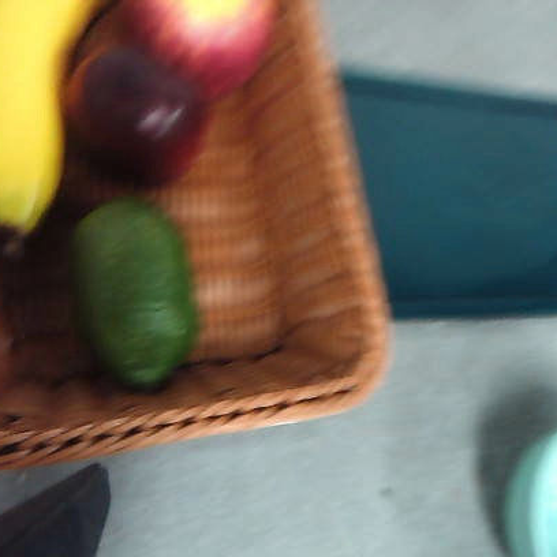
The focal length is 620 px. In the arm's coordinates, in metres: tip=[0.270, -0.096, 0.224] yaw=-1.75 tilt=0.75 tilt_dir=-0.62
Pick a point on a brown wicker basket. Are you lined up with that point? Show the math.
Brown wicker basket: at (355, 306)
Where the gripper would land if it went straight down: (191, 506)
Error right in the image ≈ 0.062 m
Error up in the image ≈ 0.089 m
Image right, in the arm's axes = (cos(yaw), sin(yaw)) = (cos(-1.75), sin(-1.75)) = (-0.178, -0.984)
Image up, in the arm's axes = (-sin(yaw), cos(yaw)) = (0.984, -0.178)
Move = error right × image right + error up × image up = 0.062 × (-0.178, -0.984) + 0.089 × (0.984, -0.178) = (0.077, -0.077) m
Target = tip + move = (0.270, -0.096) + (0.077, -0.077) = (0.347, -0.173) m
Distance to move = √(0.077² + (-0.077)²) = 0.109 m
Lined up (within 0.02 m)? 0.109 ≥ 0.02, so no
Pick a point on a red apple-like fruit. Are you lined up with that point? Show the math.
Red apple-like fruit: at (200, 29)
Where the gripper would land if it went straight down: (191, 506)
Error right in the image ≈ -0.021 m
Error up in the image ≈ 0.208 m
Image right, in the arm's axes = (cos(yaw), sin(yaw)) = (cos(-1.75), sin(-1.75)) = (-0.178, -0.984)
Image up, in the arm's axes = (-sin(yaw), cos(yaw)) = (0.984, -0.178)
Move = error right × image right + error up × image up = -0.021 × (-0.178, -0.984) + 0.208 × (0.984, -0.178) = (0.208, -0.016) m
Target = tip + move = (0.270, -0.096) + (0.208, -0.016) = (0.478, -0.112) m
Distance to move = √(0.208² + (-0.016)²) = 0.209 m
Lined up (within 0.02 m)? 0.209 ≥ 0.02, so no
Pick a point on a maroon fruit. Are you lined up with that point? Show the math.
Maroon fruit: at (141, 111)
Where the gripper would land if it went straight down: (191, 506)
Error right in the image ≈ -0.042 m
Error up in the image ≈ 0.161 m
Image right, in the arm's axes = (cos(yaw), sin(yaw)) = (cos(-1.75), sin(-1.75)) = (-0.178, -0.984)
Image up, in the arm's axes = (-sin(yaw), cos(yaw)) = (0.984, -0.178)
Move = error right × image right + error up × image up = -0.042 × (-0.178, -0.984) + 0.161 × (0.984, -0.178) = (0.166, 0.013) m
Target = tip + move = (0.270, -0.096) + (0.166, 0.013) = (0.436, -0.083) m
Distance to move = √(0.166² + 0.013²) = 0.167 m
Lined up (within 0.02 m)? 0.167 ≥ 0.02, so no
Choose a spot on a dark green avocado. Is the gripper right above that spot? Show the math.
Dark green avocado: at (138, 290)
Where the gripper would land if it went straight down: (191, 506)
Error right in the image ≈ -0.036 m
Error up in the image ≈ 0.087 m
Image right, in the arm's axes = (cos(yaw), sin(yaw)) = (cos(-1.75), sin(-1.75)) = (-0.178, -0.984)
Image up, in the arm's axes = (-sin(yaw), cos(yaw)) = (0.984, -0.178)
Move = error right × image right + error up × image up = -0.036 × (-0.178, -0.984) + 0.087 × (0.984, -0.178) = (0.092, 0.020) m
Target = tip + move = (0.270, -0.096) + (0.092, 0.020) = (0.362, -0.076) m
Distance to move = √(0.092² + 0.020²) = 0.094 m
Lined up (within 0.02 m)? 0.094 ≥ 0.02, so no
